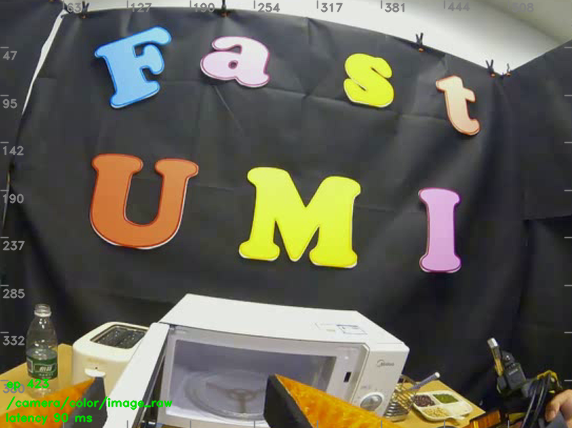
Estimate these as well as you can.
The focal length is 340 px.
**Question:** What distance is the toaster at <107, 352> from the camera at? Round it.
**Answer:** 0.42 meters

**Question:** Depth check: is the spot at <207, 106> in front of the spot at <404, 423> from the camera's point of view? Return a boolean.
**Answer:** false

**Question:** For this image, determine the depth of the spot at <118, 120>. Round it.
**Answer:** 0.85 meters

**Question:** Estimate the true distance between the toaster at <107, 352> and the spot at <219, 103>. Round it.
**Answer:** 0.81 meters

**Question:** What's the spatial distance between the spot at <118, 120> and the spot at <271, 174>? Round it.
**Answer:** 0.48 meters

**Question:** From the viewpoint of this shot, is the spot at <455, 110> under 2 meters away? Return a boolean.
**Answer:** true

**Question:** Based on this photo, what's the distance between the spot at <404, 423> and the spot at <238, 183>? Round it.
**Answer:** 0.79 meters

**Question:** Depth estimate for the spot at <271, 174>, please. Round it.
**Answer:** 0.92 meters

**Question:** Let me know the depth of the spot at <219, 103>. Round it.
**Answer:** 0.93 meters

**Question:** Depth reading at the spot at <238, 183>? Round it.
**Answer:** 0.90 meters

